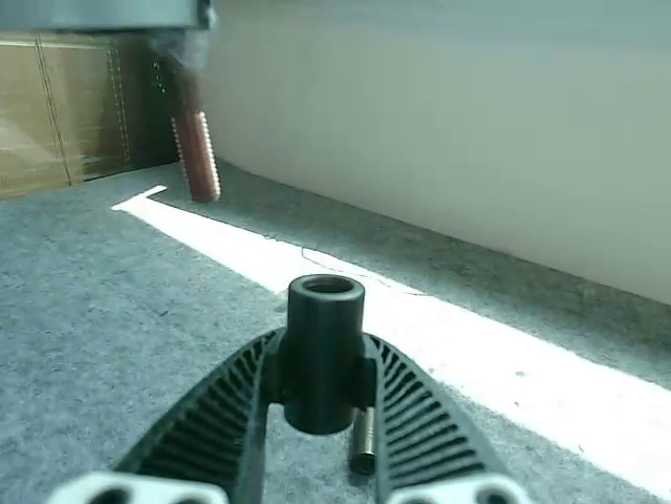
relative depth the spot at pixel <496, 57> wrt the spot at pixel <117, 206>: -13.9cm
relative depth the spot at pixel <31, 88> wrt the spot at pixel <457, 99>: 12.4cm
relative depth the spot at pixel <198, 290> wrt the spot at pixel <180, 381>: 10.1cm
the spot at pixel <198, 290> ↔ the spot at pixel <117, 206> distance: 24.3cm
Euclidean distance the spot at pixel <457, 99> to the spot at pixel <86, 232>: 41.9cm
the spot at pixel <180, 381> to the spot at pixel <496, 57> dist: 39.0cm
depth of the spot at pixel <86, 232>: 51.6cm
